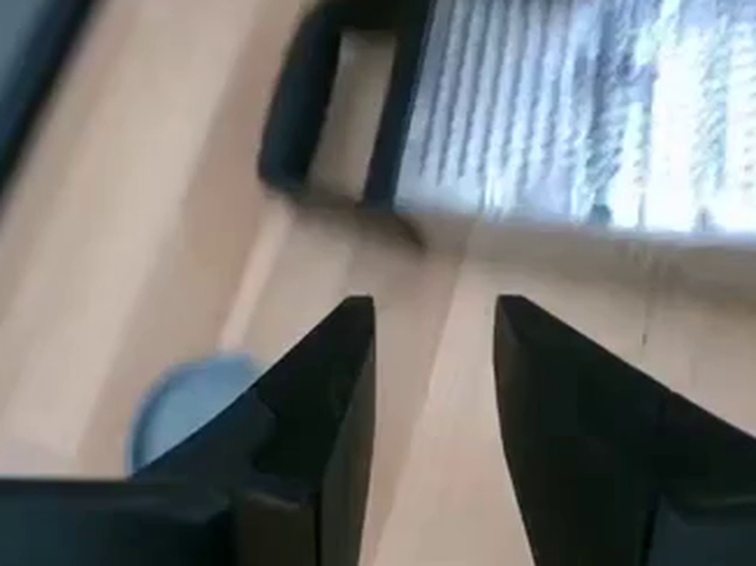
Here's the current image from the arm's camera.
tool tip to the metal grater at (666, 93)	17.5 centimeters
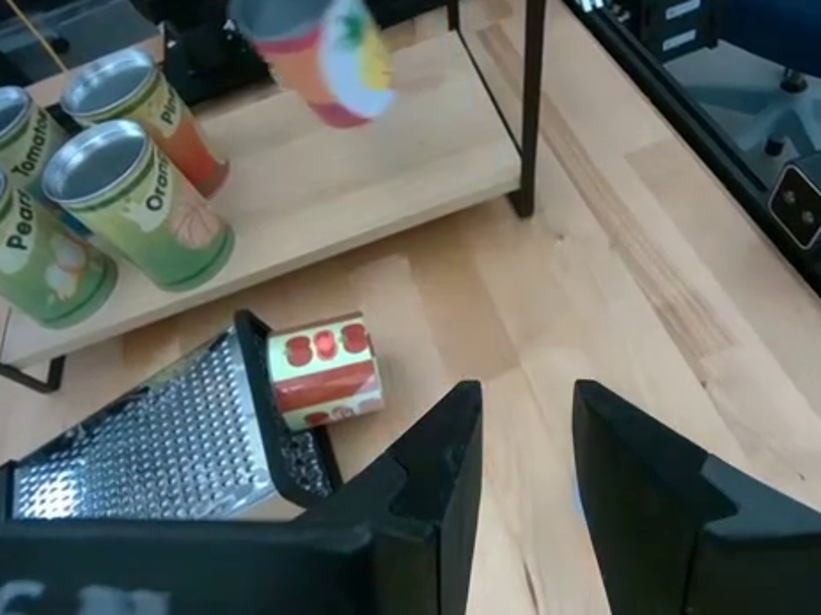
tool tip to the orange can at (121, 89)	41.7 centimeters
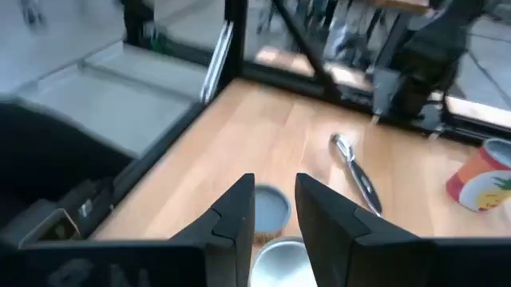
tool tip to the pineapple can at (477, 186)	37.4 centimeters
